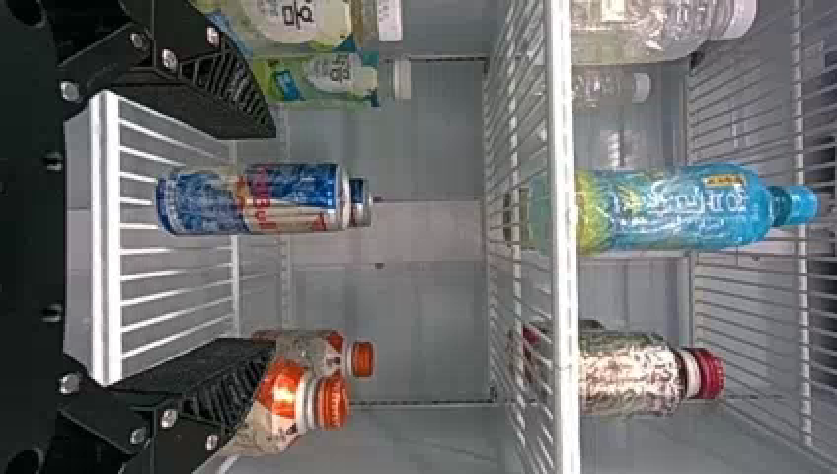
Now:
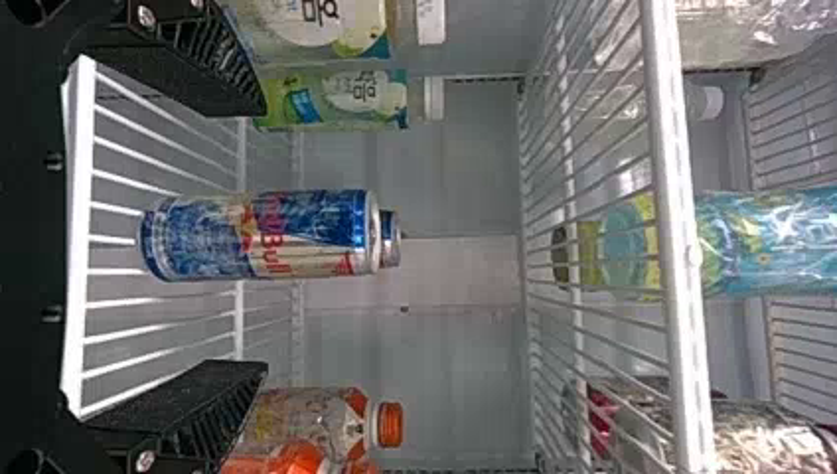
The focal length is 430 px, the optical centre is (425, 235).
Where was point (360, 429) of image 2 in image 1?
[337, 361]
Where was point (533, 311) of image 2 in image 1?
[492, 267]
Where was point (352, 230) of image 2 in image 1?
[325, 195]
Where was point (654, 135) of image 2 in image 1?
[552, 124]
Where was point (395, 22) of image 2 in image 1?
[361, 22]
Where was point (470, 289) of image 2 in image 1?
[438, 248]
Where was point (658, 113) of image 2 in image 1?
[552, 108]
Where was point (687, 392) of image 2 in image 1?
[562, 315]
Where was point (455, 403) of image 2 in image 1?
[423, 346]
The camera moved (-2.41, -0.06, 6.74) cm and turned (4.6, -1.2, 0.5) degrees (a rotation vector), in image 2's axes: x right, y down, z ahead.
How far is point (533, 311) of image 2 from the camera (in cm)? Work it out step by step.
In image 1: (492, 267)
Lens distortion: small
Corrected for the turn = (492, 267) rotated by (-4.6, 1.2, -0.5) degrees = (502, 302)
Disparity in x = 502 - 533 = -31 px
Pixels from centre = 502 - 425 = 77 px
Depth = (focal length * move right - pixels from centre * move ahead) / disparity = (430 * (-2.41) - 77 * 6.74) / (-31) = (-1036.3 - 518.98) / (-31) = -1555.28 / (-31) = 50.2 cm
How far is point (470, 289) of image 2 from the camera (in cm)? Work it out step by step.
In image 1: (438, 248)
Lens distortion: small
Corrected for the turn = (438, 248) rotated by (-4.6, 1.2, -0.5) degrees = (447, 283)
Disparity in x = 447 - 470 = -23 px
Pixels from centre = 447 - 425 = 22 px
Depth = (focal length * move right - pixels from centre * move ahead) / disparity = (430 * (-2.41) - 22 * 6.74) / (-23) = (-1036.3 - 148.28) / (-23) = -1184.58 / (-23) = 51.5 cm
